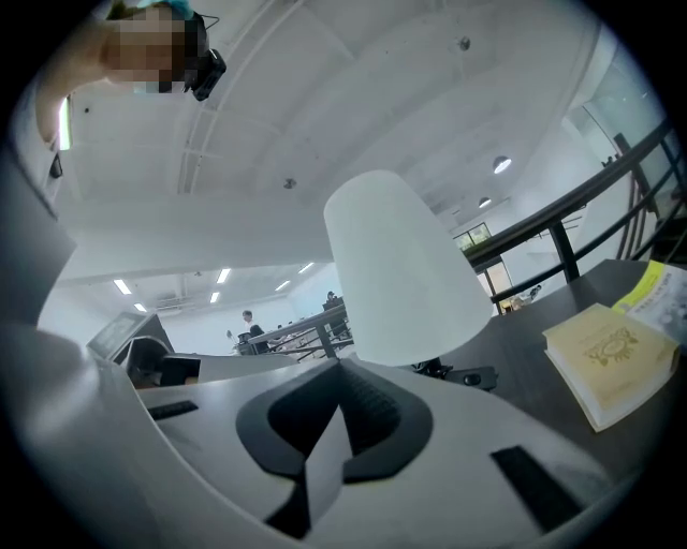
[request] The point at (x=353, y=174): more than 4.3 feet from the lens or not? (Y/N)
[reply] Y
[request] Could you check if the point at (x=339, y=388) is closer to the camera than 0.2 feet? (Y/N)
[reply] N
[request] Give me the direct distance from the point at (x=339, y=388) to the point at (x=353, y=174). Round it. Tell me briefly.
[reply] About 11 feet, straight-line.
